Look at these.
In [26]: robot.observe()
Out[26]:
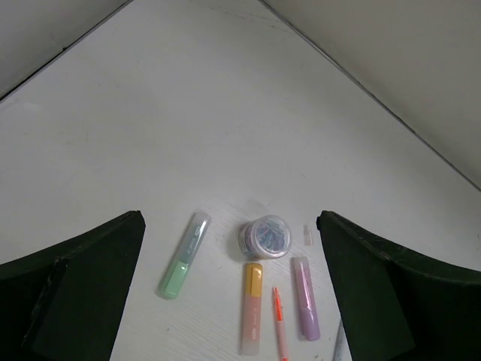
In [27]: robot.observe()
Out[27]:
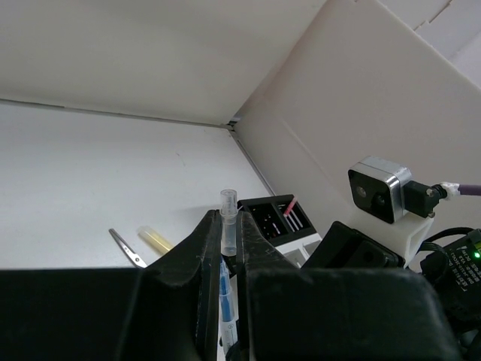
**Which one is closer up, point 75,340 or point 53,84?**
point 75,340

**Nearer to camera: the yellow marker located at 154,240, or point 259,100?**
yellow marker located at 154,240

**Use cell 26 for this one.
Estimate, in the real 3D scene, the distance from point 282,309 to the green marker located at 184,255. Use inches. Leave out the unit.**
6.6

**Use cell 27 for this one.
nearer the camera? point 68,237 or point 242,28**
point 68,237

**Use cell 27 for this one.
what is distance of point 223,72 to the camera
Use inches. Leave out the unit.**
31.0

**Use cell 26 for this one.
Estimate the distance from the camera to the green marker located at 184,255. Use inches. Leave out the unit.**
15.0

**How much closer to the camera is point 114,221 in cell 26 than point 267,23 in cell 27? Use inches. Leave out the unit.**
23.5

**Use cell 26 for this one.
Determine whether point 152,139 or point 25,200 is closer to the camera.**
point 25,200

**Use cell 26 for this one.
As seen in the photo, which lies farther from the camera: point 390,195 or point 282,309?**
point 390,195

